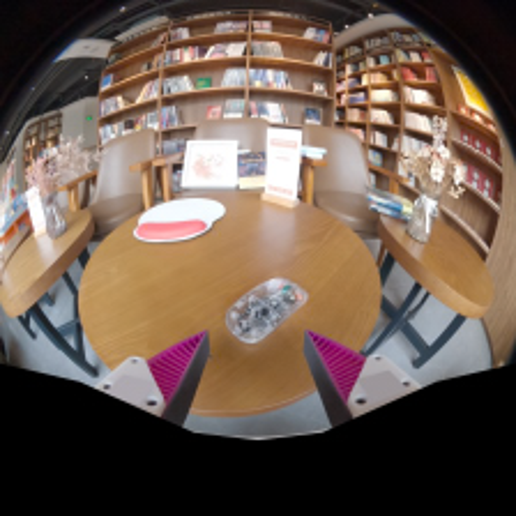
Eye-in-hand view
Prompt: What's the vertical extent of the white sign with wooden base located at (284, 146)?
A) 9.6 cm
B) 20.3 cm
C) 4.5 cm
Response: B

